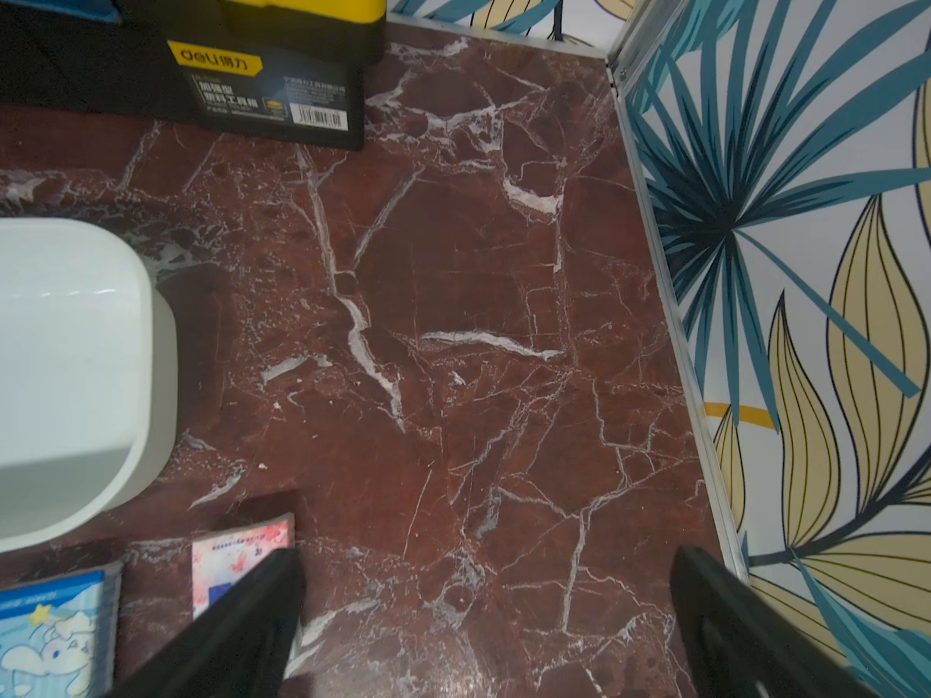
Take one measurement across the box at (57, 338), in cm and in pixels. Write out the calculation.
Physical size ≈ 16.1 cm
Opposite edges: (57, 218), (57, 536)
Apparent size = 536 - 218 = 318 px
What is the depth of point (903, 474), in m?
0.284
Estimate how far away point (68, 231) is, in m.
0.227
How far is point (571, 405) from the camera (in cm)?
35.4
